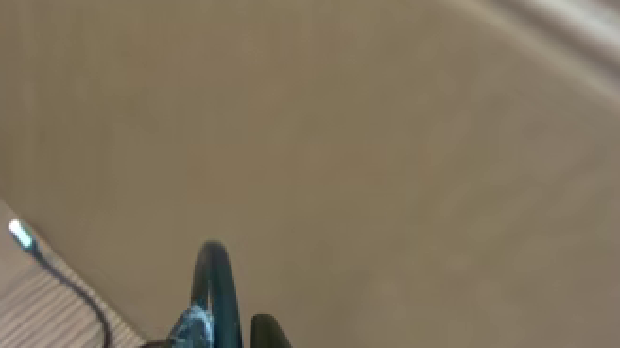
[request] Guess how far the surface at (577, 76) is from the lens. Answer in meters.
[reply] 0.192 m.
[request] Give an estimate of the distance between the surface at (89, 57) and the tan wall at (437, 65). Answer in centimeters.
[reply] 22.5 cm.
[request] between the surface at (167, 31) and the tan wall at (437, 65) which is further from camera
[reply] The surface at (167, 31).
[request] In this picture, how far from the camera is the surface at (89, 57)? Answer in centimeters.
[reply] 35.2 cm.
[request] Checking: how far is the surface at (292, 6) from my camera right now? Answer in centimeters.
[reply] 24.1 cm.
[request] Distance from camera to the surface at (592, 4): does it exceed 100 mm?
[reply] Yes.
